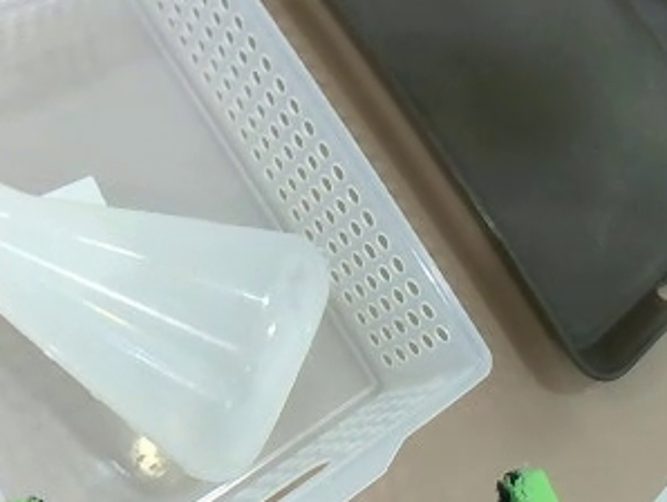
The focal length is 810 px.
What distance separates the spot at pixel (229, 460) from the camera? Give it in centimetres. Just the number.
28.8
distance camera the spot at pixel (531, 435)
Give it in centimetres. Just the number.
42.7
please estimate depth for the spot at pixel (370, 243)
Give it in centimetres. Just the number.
36.0
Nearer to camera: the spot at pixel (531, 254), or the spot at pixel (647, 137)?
spot at pixel (531, 254)
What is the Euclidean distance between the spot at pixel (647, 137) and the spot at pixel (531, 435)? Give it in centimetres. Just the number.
23.3
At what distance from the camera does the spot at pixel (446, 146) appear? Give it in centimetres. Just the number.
45.5
